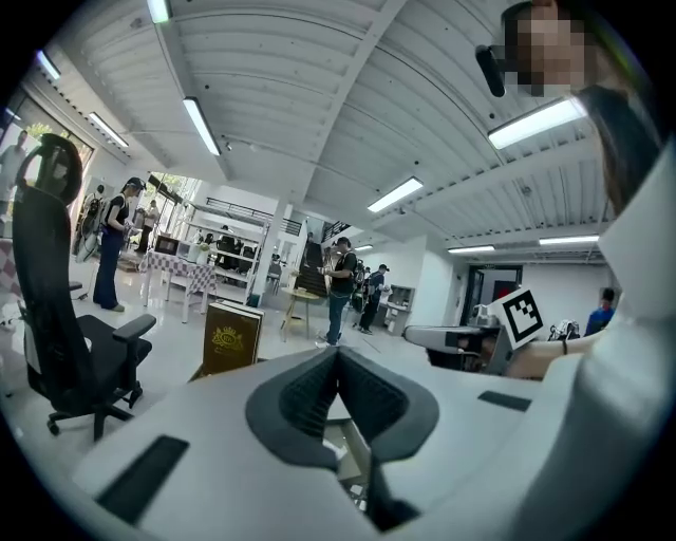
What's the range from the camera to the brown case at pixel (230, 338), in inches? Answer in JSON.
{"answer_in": 14.8}
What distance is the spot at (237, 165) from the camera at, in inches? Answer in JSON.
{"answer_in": 104.5}
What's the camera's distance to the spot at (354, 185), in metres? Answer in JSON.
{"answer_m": 2.812}
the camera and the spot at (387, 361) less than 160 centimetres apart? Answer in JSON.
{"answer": false}
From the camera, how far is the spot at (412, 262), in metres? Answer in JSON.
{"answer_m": 4.109}
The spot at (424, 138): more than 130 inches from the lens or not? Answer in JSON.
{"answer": false}
